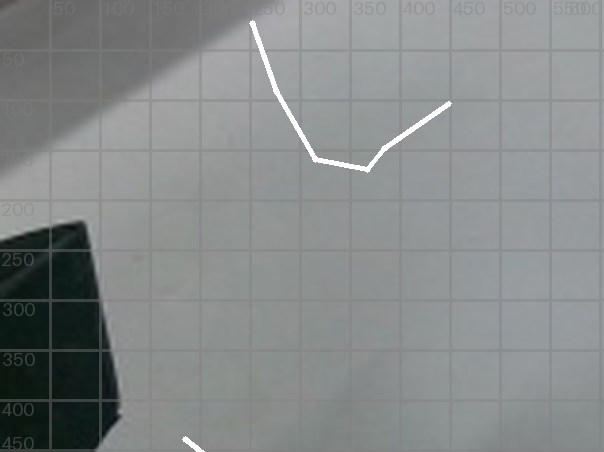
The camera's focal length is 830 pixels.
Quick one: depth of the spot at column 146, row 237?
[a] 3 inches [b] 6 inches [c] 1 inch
[b]

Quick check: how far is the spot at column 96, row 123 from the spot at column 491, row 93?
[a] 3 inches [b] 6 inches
[a]

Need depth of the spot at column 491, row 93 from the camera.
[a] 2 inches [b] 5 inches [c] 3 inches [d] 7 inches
[d]

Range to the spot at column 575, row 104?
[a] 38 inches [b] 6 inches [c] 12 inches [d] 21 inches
[b]

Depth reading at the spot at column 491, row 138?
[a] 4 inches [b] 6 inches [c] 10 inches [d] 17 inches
[b]

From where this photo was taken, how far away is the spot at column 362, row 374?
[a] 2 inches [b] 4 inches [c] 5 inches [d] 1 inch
[c]

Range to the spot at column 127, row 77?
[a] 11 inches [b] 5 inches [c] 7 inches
[c]

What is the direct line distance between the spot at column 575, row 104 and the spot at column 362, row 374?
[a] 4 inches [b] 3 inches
[b]

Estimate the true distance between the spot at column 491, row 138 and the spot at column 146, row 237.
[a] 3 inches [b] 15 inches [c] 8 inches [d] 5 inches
[a]

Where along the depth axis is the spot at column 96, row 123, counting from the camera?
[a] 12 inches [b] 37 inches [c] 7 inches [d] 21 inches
[c]

